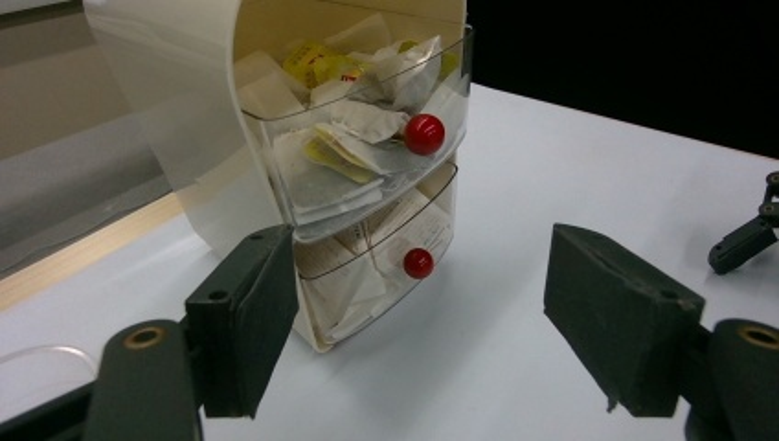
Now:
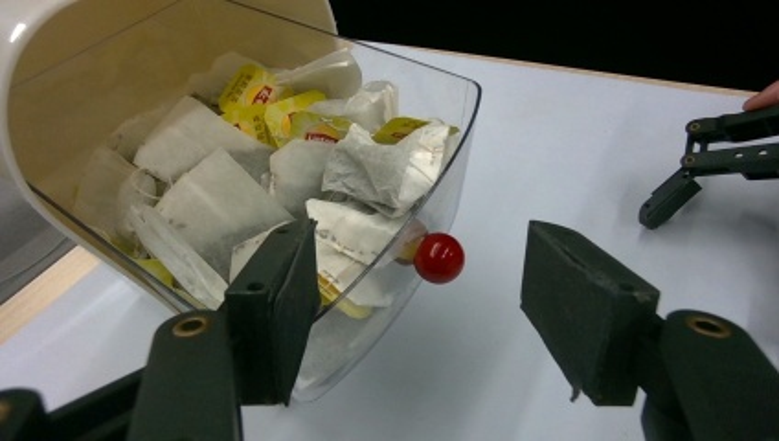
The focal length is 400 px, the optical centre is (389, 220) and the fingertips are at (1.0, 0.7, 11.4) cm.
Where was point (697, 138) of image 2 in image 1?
[775, 191]
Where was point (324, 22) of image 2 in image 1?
[452, 14]
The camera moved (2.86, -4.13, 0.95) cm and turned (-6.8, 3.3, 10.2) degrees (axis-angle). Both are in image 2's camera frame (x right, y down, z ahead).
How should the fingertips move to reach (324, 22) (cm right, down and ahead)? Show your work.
Same point in image 1: (452, 14)
Lens distortion: small
Without the rotation = (452, 14) rotated by (6.8, -3.3, -10.2) degrees = (388, -55)
Disparity in y = -55 - 22 = -77 px
Pixels from centre = -55 - 220 = -275 px
Depth = (focal length * move down - pixels from centre * move ahead) / disparity = (400 * (-4.13) - (-275) * 0.95) / (-77) = (-1652 - (-261.25)) / (-77) = -1390.75 / (-77) = 18.1 cm
Right of the camera = (x - centre x) * depth / focal length = (324 - 389) * 18.1 / 400 = -2.9 cm
Down from the camera = (y - centre y) * depth / focal length = (22 - 220) * 18.1 / 400 = -9.0 cm
Offset = (right, down, depth) - fingertips = (-2.9, -9.0, 18.1) - (1.0, 0.7, 11.4) = (-3.9, -9.7, 6.7) cm
Would the fingertips close on that exact spot? no
